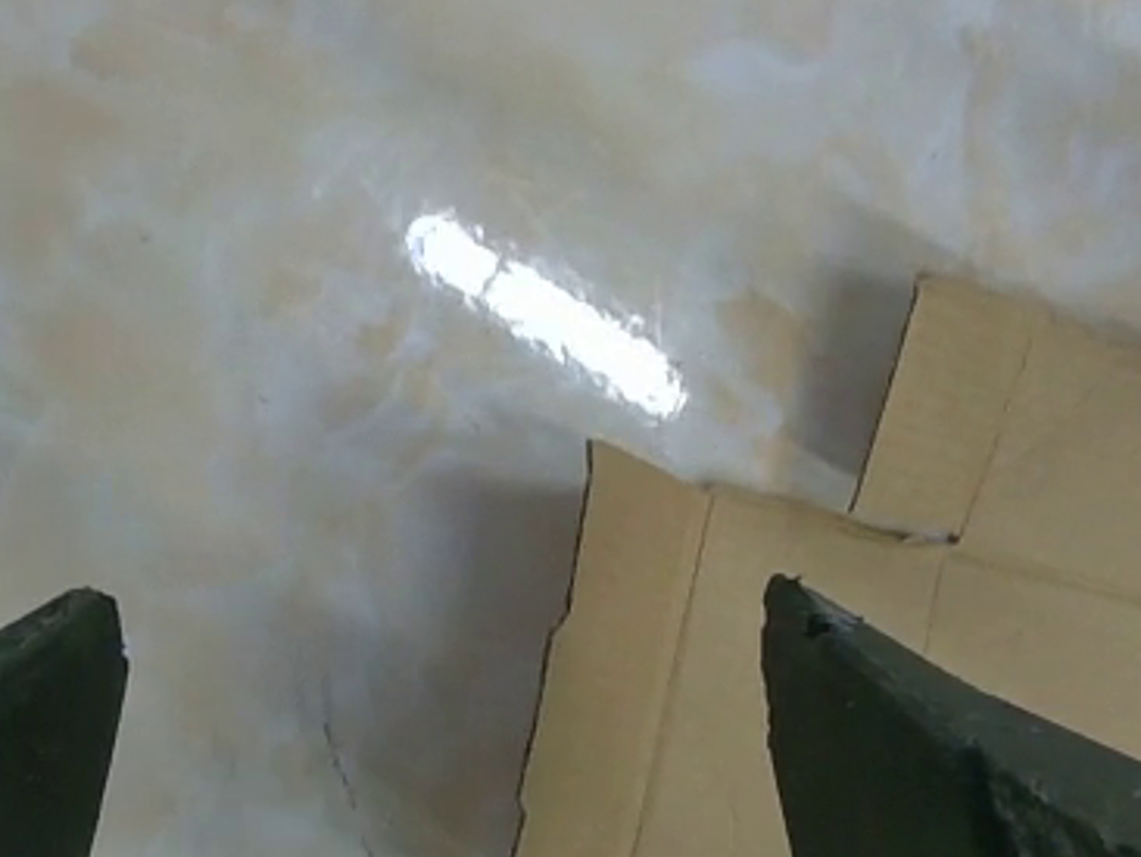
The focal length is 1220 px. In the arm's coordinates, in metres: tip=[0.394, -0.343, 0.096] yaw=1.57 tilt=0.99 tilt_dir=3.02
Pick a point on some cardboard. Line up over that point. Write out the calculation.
Cardboard: at (1130, 537)
Spot straight below the gripper: (371, 614)
Gap right in the picture ≈ 0.158 m
Gap up in the picture ≈ 0.014 m
Picture right, in the arm's axes = (cos(yaw), sin(yaw)) = (cos(1.57), sin(1.57)) = (0.001, 1.000)
Picture up, in the arm's axes = (-sin(yaw), cos(yaw)) = (-1.000, 0.001)
Move = gap right × picture right + gap up × picture up = 0.158 × (0.001, 1.000) + 0.014 × (-1.000, 0.001) = (-0.014, 0.158) m
New position = tip + move = (0.394, -0.343) + (-0.014, 0.158) = (0.380, -0.185) m
Distance to move = √((-0.014)² + 0.158²) = 0.159 m
Lined up before moving (within 0.02 m)? 0.159 ≥ 0.02, so no
